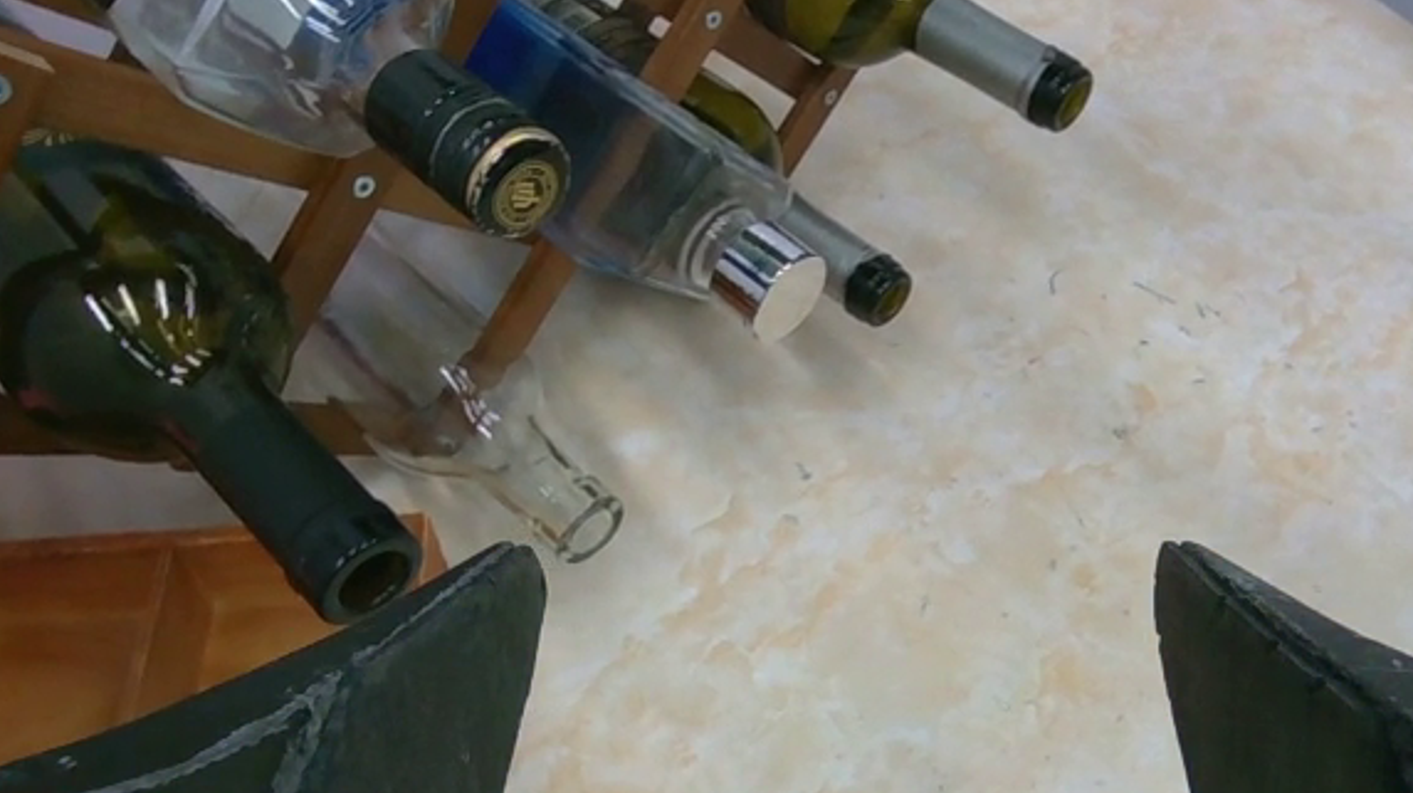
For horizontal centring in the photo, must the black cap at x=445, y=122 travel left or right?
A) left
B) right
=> B
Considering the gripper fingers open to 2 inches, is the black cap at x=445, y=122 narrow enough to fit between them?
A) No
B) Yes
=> B
